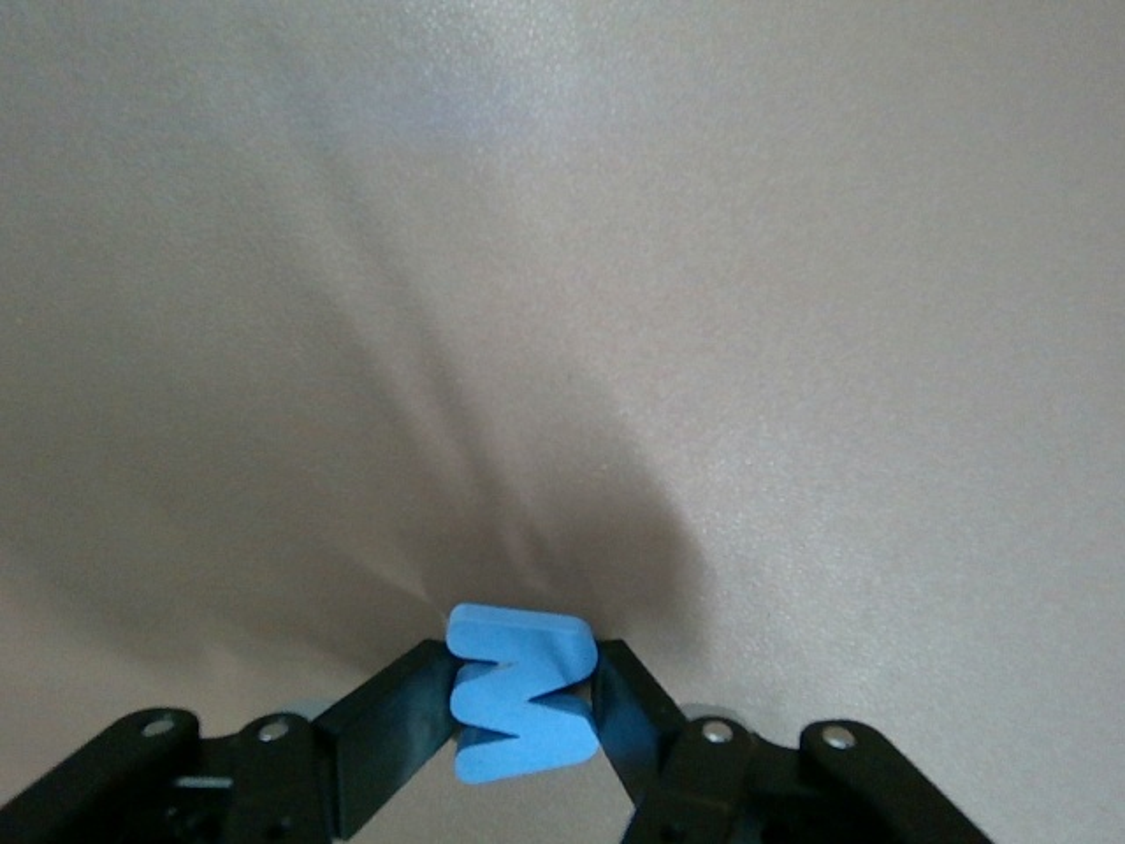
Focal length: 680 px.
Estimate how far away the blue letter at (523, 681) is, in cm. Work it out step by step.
True span ≈ 3.4 cm
Opposite edges: (520, 611), (529, 772)
Apparent span = √((529 − 520)² + (772 − 611)²) = 161 px
Depth = focal length × true span / apparent span = 680 × 3.4 / 161 = 14.4 cm
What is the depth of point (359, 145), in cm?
13.6
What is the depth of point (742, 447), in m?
0.148
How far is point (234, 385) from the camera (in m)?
0.142
